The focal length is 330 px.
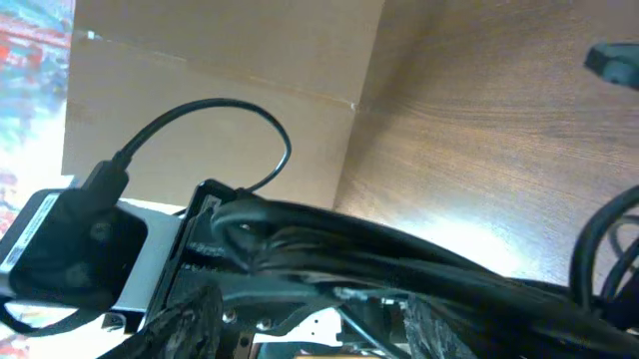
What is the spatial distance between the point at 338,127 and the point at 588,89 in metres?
0.685

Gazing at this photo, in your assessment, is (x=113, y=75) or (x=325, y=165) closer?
(x=113, y=75)

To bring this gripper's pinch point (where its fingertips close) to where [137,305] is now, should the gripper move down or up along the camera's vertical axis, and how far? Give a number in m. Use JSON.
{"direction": "down", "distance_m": 0.027}

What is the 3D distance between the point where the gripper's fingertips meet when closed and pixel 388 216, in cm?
66.3

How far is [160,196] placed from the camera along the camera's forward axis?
36.20 inches

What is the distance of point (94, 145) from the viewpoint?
842 mm

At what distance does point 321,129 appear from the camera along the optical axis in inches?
39.24

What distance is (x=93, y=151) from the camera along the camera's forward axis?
2.771 feet

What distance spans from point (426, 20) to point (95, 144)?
0.873m

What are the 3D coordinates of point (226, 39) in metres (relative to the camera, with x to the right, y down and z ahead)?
(-0.239, -0.369, 0.851)

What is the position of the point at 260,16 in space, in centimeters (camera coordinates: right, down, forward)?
(-15.0, -43.2, 85.7)

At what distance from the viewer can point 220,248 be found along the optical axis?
0.521ft

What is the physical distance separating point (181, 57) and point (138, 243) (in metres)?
0.805

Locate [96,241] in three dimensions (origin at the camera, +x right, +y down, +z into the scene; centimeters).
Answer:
(-9.7, 2.8, 14.2)

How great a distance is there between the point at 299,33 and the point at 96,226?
0.867 m

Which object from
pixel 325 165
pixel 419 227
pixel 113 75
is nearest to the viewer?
pixel 419 227

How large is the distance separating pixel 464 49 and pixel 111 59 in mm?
810

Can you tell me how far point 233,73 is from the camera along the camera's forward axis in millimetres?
880

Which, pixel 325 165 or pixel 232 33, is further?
pixel 325 165

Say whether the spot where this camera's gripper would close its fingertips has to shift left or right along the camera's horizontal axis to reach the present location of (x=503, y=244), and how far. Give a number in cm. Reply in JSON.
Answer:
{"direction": "right", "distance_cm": 25.8}

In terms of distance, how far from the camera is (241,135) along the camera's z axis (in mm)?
934

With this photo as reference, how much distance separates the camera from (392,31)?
2.835ft

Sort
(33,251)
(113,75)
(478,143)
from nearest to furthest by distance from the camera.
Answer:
(33,251), (478,143), (113,75)

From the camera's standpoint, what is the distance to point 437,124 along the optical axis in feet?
2.043

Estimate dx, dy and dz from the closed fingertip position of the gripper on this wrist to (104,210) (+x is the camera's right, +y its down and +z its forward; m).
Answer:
(-0.095, -0.021, 0.049)

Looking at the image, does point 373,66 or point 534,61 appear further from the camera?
point 373,66

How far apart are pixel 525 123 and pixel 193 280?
1.528ft
